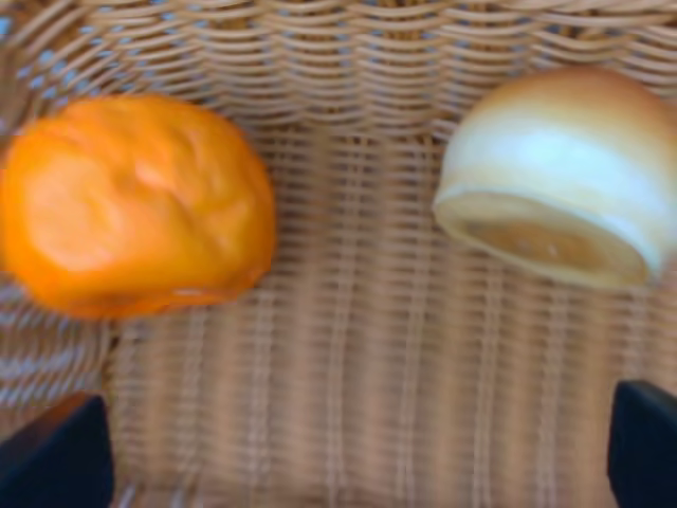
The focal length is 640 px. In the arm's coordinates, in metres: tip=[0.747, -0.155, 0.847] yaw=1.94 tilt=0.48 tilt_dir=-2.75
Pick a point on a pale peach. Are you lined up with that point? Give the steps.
Pale peach: pixel (561, 175)
Where the gripper would land: (353, 371)
Gap right in the image: about 0.052 m
Gap up in the image: about 0.054 m
Image right, in the arm's axes = (cos(yaw), sin(yaw)) = (cos(1.94), sin(1.94)) = (-0.361, 0.933)
Image up, in the arm's axes = (-sin(yaw), cos(yaw)) = (-0.933, -0.361)
Move = gap right * image right + gap up * image up = 0.052 * (-0.361, 0.933) + 0.054 * (-0.933, -0.361) = (-0.069, 0.029) m
New position = tip + move = (0.747, -0.155) + (-0.069, 0.029) = (0.678, -0.126) m
Distance to move = sqrt((-0.069)^2 + 0.029^2) = 0.075 m
Lined up (within 0.02 m)? 0.075 >= 0.02, so no
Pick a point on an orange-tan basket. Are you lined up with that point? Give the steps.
Orange-tan basket: pixel (349, 350)
Where the gripper would land: (353, 371)
Gap right in the image: about -0.002 m
Gap up in the image: about 0.007 m
Image right, in the arm's axes = (cos(yaw), sin(yaw)) = (cos(1.94), sin(1.94)) = (-0.361, 0.933)
Image up, in the arm's axes = (-sin(yaw), cos(yaw)) = (-0.933, -0.361)
Move = gap right * image right + gap up * image up = -0.002 * (-0.361, 0.933) + 0.007 * (-0.933, -0.361) = (-0.006, -0.004) m
New position = tip + move = (0.747, -0.155) + (-0.006, -0.004) = (0.741, -0.159) m
Distance to move = sqrt((-0.006)^2 + (-0.004)^2) = 0.007 m
Lined up (within 0.02 m)? 0.007 < 0.02, so yes
